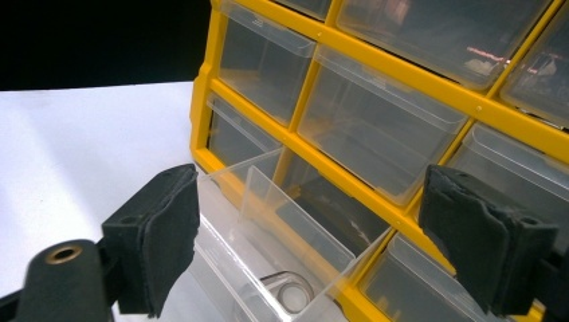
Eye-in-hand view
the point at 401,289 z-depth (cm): 23.1
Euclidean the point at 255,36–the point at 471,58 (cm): 17.8
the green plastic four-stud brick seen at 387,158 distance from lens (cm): Not visible
